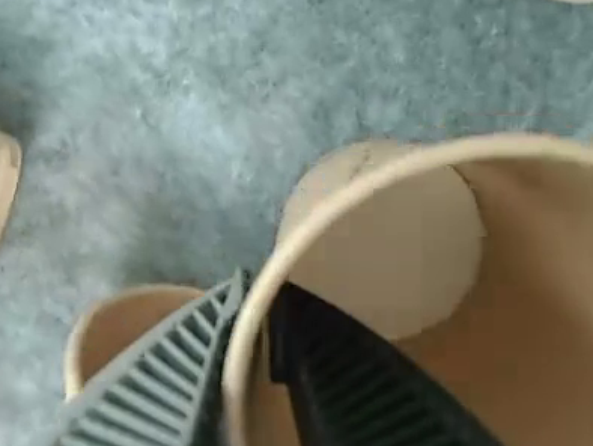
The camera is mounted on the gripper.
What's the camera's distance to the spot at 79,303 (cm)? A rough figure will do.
The camera is 19 cm from the spot at 79,303.

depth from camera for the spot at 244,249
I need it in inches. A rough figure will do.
Its depth is about 7 in.

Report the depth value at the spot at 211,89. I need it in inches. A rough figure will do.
Somewhere near 7 in.

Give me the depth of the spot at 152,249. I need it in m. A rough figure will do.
Around 0.18 m.

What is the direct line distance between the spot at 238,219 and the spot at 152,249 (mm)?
roughly 25 mm

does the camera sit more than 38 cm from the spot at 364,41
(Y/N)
N

